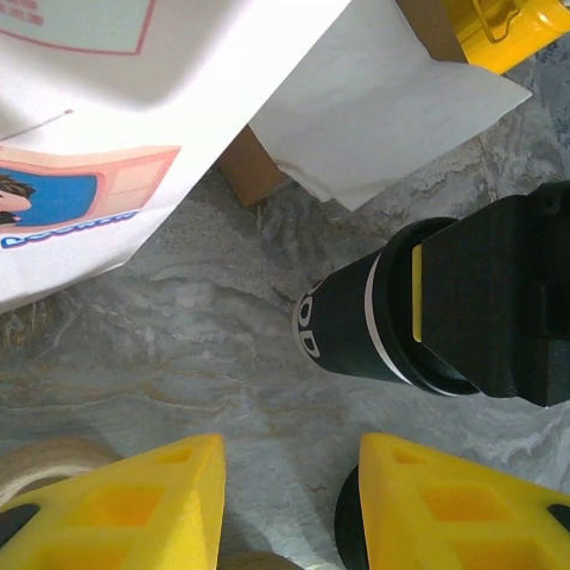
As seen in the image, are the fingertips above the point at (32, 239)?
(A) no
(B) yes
(A)
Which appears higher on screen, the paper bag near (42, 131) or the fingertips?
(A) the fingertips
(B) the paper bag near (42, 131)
(B)
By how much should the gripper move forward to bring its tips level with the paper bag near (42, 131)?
1.8 centimeters
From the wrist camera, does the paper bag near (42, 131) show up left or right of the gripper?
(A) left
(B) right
(A)
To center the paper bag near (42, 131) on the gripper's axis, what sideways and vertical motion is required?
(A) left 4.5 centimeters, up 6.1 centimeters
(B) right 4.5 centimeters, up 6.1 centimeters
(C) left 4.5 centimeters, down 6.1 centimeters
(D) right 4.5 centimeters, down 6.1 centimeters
(A)
